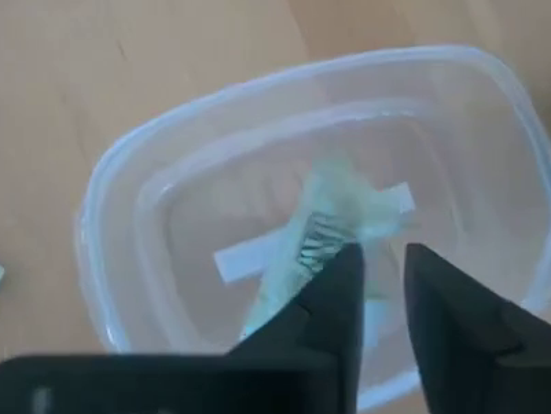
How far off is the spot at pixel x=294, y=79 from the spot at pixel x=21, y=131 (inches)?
distance from the spot at pixel x=21, y=131 to the spot at pixel x=294, y=79 is roughly 3.9 inches
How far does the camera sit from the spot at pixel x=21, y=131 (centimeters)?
The spot at pixel x=21, y=131 appears at a camera distance of 16.6 centimeters.
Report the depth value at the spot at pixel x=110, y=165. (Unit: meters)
From the viewpoint of this photo, the spot at pixel x=110, y=165 is 0.168 meters away.
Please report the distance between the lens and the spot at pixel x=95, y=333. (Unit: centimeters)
The range from the camera to the spot at pixel x=95, y=333 is 16.2 centimeters.
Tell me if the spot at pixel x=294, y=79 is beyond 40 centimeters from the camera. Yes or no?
no
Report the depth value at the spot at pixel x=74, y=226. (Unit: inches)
The distance from the camera to the spot at pixel x=74, y=226 is 6.5 inches.
